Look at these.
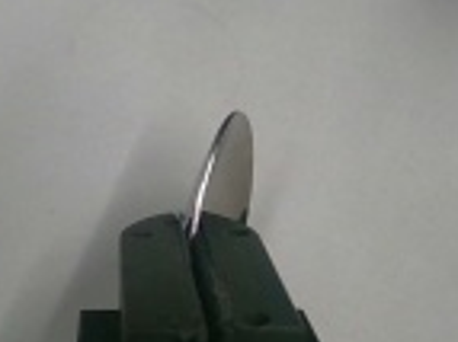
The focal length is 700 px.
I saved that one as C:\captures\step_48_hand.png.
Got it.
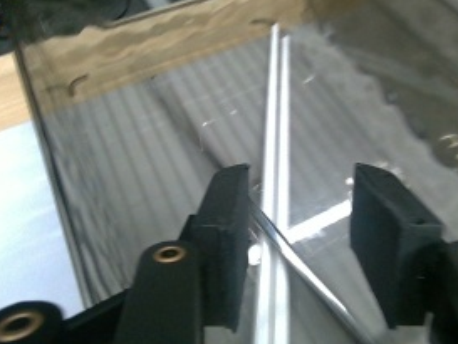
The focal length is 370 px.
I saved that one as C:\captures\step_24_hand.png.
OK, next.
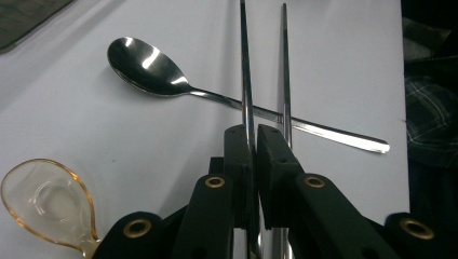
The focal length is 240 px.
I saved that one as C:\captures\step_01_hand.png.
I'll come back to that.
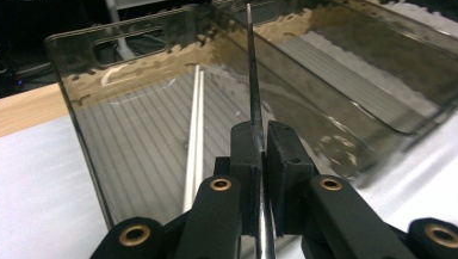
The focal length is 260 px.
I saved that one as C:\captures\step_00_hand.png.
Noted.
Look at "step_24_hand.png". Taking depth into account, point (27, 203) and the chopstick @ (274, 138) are 14 cm apart.
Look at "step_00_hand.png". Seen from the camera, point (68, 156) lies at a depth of 24 cm.
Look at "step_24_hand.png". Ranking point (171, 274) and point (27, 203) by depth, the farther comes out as point (27, 203).
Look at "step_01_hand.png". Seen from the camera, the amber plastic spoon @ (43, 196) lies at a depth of 11 cm.
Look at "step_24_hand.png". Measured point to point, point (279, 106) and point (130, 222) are 11 cm apart.
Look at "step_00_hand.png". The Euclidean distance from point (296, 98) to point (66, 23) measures 135 cm.
